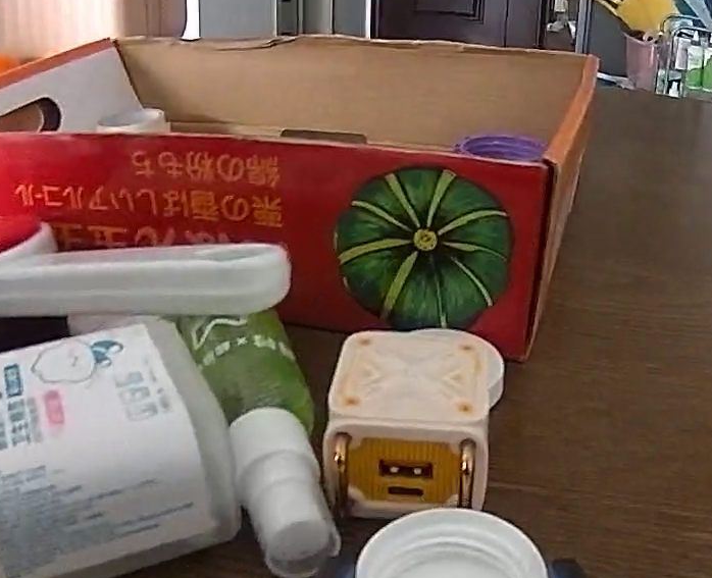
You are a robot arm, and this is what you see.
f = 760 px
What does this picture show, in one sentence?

A red cardboard box with a green pumpkin printed on it sits on a dark wooden table behind a cream cube, a green bottle, a white bottle and other items.

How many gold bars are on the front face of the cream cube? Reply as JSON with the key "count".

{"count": 2}

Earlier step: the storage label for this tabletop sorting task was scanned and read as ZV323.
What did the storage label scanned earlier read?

The storage label read ZV323.

am i right that the white bottle located at <63, 468> is further from camera than the surface at <342, 460>

No

Looking at this photo, what's the depth of the small cream cube toy located at <410, 427>? In mm, please.

176 mm

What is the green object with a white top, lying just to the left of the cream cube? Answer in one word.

Bottle

Please report the distance between the lens and the green spray bottle located at <257, 417>. In mm, please.

187 mm

What distance is the surface at <248, 343> from the camera at? In mm, please.

211 mm

